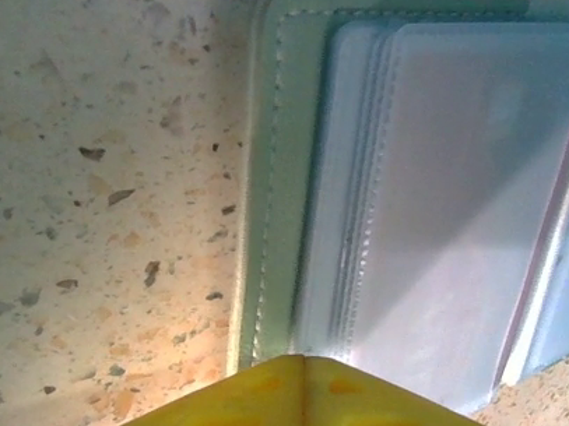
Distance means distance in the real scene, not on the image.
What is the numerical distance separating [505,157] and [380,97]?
0.04 meters

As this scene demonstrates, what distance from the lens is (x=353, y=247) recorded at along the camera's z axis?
0.09 meters

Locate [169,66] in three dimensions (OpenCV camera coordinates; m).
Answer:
(-0.015, -0.020, 0.072)

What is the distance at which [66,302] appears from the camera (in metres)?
0.08

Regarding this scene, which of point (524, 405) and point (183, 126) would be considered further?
point (524, 405)

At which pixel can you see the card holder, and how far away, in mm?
(269,161), 82 mm

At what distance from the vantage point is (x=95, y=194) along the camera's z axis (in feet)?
0.24

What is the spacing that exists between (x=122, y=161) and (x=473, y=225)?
0.07 metres

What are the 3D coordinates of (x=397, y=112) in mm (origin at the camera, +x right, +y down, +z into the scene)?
(18, -16, 86)

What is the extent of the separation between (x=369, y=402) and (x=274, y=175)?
1.37 inches

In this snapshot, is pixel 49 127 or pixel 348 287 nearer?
pixel 49 127

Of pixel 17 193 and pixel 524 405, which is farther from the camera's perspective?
pixel 524 405

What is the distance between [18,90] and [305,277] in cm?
5.1

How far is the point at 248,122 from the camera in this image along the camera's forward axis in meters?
0.08

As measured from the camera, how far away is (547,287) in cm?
13.5

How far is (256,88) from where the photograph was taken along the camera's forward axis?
79mm

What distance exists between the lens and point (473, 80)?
0.09 meters

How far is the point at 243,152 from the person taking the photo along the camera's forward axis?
84 mm
